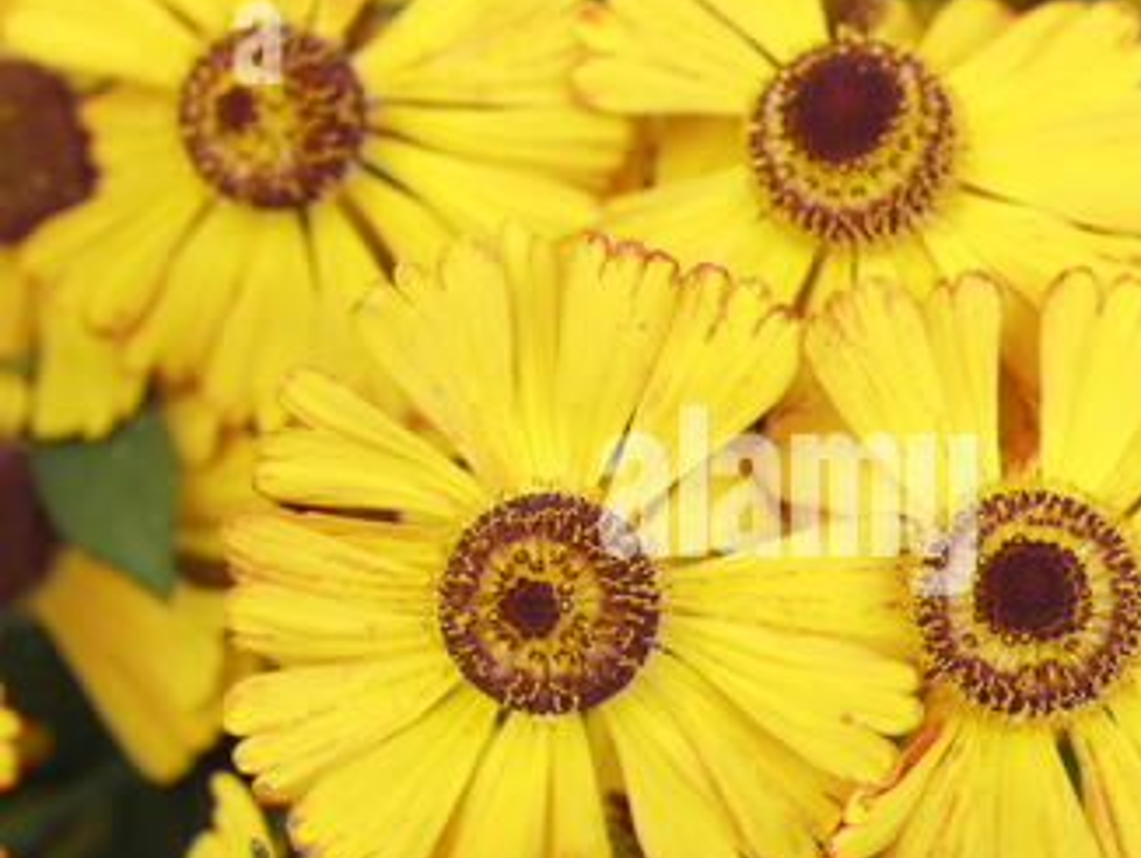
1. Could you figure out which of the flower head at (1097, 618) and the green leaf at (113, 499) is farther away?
The green leaf
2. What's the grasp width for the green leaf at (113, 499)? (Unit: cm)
1.7 centimeters
